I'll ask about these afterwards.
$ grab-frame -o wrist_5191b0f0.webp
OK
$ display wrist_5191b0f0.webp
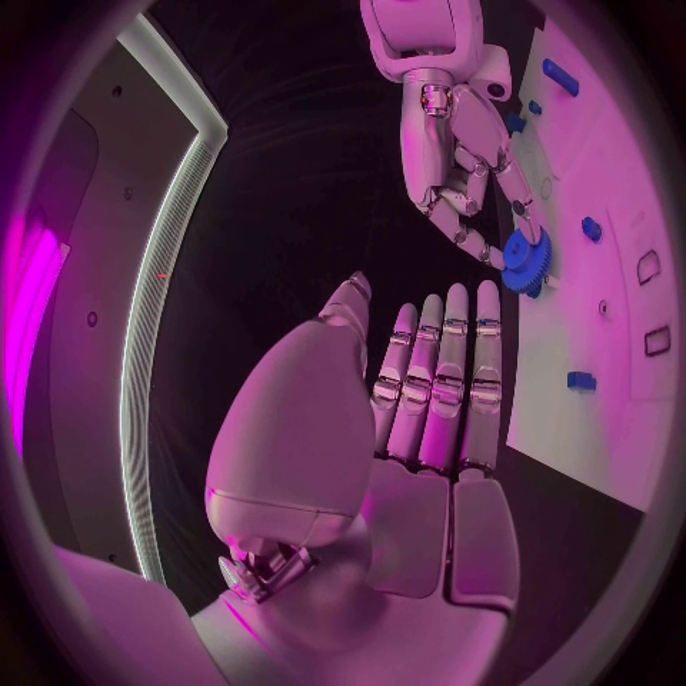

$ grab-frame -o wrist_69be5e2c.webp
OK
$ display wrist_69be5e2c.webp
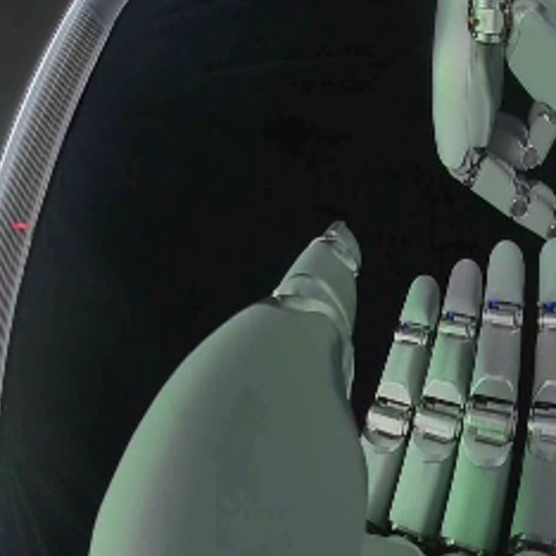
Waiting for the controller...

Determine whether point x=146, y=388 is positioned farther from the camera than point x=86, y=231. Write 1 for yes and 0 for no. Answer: 0
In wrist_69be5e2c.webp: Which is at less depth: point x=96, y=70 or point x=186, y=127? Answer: point x=186, y=127
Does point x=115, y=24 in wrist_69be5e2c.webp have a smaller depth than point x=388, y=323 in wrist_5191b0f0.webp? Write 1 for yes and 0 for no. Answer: 0
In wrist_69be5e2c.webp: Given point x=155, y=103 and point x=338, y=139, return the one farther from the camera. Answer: point x=155, y=103
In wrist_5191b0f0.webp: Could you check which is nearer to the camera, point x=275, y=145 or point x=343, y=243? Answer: point x=343, y=243
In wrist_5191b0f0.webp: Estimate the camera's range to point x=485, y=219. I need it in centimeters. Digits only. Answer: 55.5
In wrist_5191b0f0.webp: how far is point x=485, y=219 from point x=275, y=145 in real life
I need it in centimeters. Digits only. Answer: 115.6
